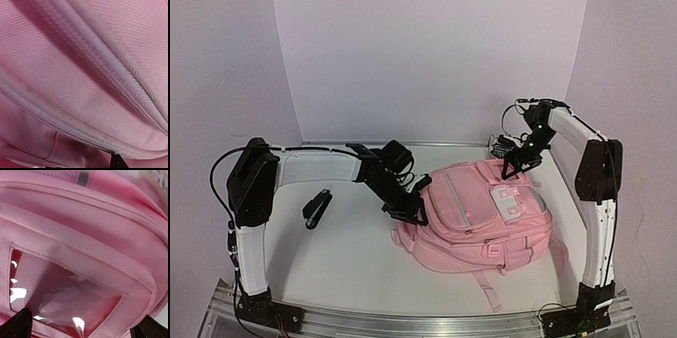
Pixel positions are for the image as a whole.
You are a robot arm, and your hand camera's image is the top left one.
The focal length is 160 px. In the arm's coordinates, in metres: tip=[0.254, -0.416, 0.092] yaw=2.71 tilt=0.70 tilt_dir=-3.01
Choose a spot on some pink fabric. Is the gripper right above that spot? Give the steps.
Pink fabric: at (83, 110)
Going straight down, the gripper lands at: (89, 159)
Error right in the image ≈ -0.006 m
Error up in the image ≈ 0.036 m
Image right, in the arm's axes = (cos(yaw), sin(yaw)) = (cos(2.71), sin(2.71)) = (-0.908, 0.418)
Image up, in the arm's axes = (-sin(yaw), cos(yaw)) = (-0.418, -0.908)
Move = error right × image right + error up × image up = -0.006 × (-0.908, 0.418) + 0.036 × (-0.418, -0.908) = (-0.010, -0.035) m
Goal = tip + move = (0.254, -0.416) + (-0.010, -0.035) = (0.244, -0.451) m
Distance to move = √((-0.010)² + (-0.035)²) = 0.036 m
Lined up (within 0.02 m)? 0.036 ≥ 0.02, so no
